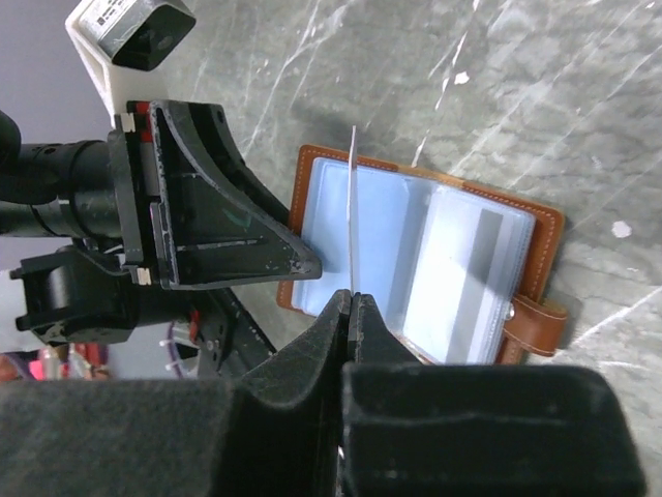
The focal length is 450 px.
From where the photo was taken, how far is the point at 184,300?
493 millimetres

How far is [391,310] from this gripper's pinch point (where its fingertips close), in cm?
11.9

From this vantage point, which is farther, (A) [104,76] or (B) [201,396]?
(A) [104,76]

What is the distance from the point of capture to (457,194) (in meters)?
0.23

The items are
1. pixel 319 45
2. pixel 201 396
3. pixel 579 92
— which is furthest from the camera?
pixel 319 45

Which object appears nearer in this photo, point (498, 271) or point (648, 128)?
point (648, 128)

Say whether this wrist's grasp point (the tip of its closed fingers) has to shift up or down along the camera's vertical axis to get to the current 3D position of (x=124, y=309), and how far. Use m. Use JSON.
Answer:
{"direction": "down", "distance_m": 0.039}

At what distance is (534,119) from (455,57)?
0.06 metres

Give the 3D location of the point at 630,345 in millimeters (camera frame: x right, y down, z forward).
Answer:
(124, 40, 174)

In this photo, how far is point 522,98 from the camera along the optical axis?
20.5 centimetres

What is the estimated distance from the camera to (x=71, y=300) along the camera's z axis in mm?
408

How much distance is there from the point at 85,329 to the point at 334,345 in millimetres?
384

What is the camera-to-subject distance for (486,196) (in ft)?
0.70

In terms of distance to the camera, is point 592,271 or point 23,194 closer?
point 592,271

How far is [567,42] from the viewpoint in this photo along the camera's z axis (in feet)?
0.61

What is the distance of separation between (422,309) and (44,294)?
0.34 metres

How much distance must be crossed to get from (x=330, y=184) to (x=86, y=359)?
0.76 metres

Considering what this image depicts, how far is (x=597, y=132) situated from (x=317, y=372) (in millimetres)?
168

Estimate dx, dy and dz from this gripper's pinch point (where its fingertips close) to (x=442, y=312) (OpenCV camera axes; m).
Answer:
(0.051, 0.016, 0.086)

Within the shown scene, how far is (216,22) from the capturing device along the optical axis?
450 millimetres

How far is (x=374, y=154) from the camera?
28.5cm

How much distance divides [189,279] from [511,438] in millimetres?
250

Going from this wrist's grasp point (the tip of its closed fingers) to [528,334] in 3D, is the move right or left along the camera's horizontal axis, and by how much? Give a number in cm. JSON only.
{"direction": "right", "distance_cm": 8.0}

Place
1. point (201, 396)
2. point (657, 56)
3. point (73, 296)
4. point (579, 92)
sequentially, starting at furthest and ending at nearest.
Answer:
point (73, 296), point (579, 92), point (657, 56), point (201, 396)

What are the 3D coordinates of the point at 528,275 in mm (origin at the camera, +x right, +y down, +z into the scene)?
(91, 13, 199)

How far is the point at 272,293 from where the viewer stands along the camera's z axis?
15.52 inches

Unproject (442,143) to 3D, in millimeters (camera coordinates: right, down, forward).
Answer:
(62, -58, 244)
